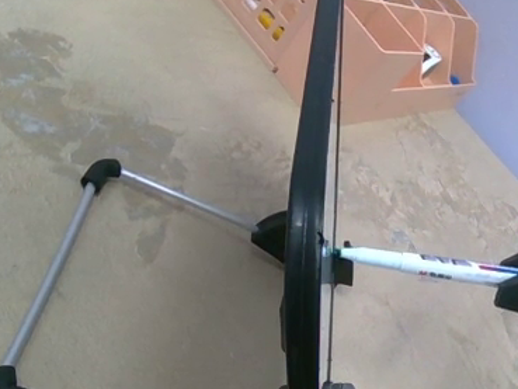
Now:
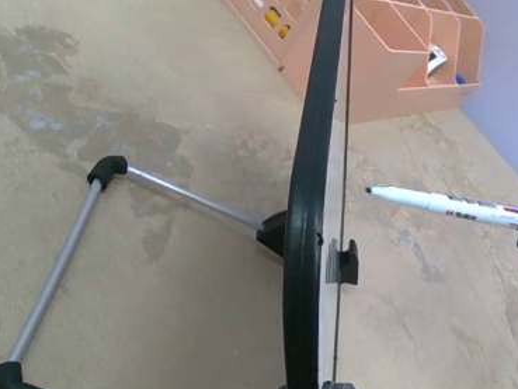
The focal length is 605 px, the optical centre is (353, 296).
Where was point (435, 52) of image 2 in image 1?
[430, 53]
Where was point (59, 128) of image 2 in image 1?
[53, 131]
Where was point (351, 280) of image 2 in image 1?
[346, 281]
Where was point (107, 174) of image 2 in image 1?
[100, 178]
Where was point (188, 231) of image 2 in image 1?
[183, 233]
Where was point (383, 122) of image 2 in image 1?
[377, 123]
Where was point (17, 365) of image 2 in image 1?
[11, 369]
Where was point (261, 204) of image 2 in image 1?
[256, 205]
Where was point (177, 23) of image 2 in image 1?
[171, 25]
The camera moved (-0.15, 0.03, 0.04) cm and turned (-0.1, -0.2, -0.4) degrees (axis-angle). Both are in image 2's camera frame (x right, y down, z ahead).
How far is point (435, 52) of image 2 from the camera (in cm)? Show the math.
Same point in image 1: (430, 53)
Lens distortion: small
Corrected for the turn = (430, 53) rotated by (0.1, 0.2, 0.4) degrees = (434, 52)
Shift in x = 434 - 435 = -1 px, too small to triangulate
Depth ≈ 66.5 cm
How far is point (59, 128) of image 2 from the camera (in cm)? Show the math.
Same point in image 1: (53, 131)
Lens distortion: small
Corrected for the turn = (53, 131) rotated by (0.1, 0.2, 0.4) degrees = (57, 128)
Shift in x = 57 - 59 = -2 px, too small to triangulate
Depth ≈ 33.0 cm
